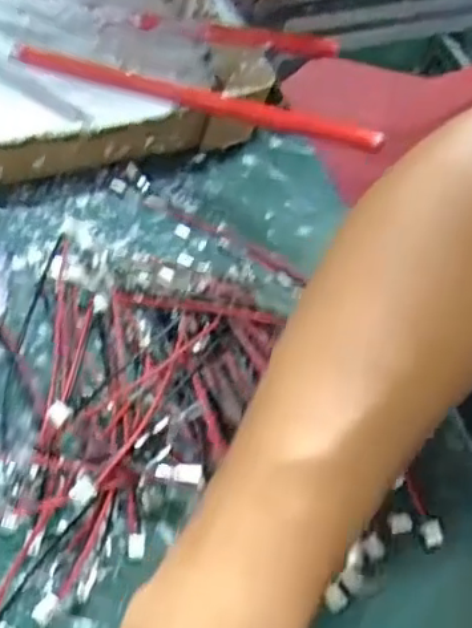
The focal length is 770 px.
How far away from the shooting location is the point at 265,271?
15.03 inches

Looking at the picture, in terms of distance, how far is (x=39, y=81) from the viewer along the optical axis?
0.424 metres

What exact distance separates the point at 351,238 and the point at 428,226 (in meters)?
0.034

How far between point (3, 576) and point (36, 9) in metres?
0.318

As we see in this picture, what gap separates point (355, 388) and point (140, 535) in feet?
0.384

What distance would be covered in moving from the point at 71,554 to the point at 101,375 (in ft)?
0.261

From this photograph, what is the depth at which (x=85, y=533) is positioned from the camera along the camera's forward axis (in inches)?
11.94

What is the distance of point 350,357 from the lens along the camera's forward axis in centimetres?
24.9

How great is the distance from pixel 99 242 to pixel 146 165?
54 millimetres

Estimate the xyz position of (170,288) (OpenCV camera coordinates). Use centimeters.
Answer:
(-3.0, -1.2, 34.9)

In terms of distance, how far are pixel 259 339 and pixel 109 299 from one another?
0.230ft

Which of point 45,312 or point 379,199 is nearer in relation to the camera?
point 379,199

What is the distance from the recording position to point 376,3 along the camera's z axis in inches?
21.06

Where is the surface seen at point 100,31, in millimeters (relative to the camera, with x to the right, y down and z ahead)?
(-80, -166, 446)

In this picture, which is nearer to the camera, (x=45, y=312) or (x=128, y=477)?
(x=128, y=477)

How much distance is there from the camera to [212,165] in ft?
1.367

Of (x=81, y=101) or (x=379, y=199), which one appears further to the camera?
(x=81, y=101)

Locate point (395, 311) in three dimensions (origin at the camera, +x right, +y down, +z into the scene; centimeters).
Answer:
(5.0, -0.1, 25.1)

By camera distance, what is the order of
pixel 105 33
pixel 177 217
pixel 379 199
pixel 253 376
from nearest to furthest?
1. pixel 379 199
2. pixel 253 376
3. pixel 177 217
4. pixel 105 33

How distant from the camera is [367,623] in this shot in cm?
30.7

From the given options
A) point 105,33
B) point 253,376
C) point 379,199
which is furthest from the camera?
point 105,33

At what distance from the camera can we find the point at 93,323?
35.2 centimetres

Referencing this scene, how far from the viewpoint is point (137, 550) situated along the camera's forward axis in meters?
0.300
